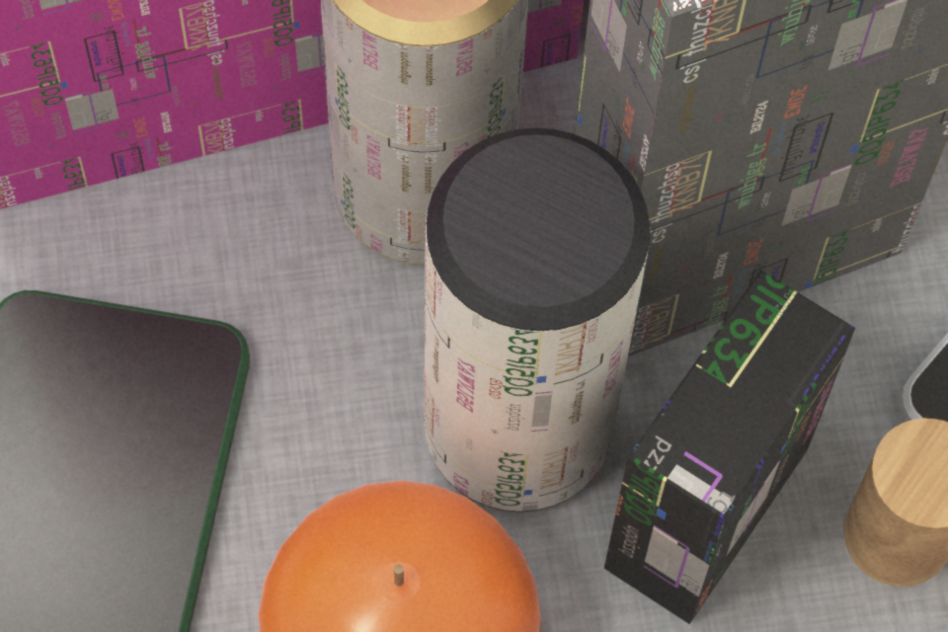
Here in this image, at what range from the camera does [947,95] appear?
653 millimetres

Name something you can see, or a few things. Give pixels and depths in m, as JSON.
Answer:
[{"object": "cylinder", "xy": [903, 507], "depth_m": 0.661}]

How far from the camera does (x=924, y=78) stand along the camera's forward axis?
0.637 meters

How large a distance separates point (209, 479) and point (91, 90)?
112mm

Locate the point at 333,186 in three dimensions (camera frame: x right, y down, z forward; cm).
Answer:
(-4.1, -3.8, 73.9)

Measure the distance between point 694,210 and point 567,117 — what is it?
0.382 ft

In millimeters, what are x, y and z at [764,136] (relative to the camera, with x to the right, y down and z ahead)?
(72, -44, 629)

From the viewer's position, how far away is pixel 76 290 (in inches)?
28.94

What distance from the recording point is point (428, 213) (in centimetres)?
60.2

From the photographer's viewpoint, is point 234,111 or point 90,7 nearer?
point 90,7

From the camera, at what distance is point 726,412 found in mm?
629

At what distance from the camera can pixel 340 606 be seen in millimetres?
630

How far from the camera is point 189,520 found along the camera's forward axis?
27.51 inches

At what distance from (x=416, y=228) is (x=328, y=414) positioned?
0.191ft

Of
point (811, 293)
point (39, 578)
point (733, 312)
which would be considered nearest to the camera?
point (733, 312)

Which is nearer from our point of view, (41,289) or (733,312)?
(733,312)

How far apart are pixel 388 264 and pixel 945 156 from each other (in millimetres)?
169

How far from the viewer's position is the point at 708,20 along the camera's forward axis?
0.560 m
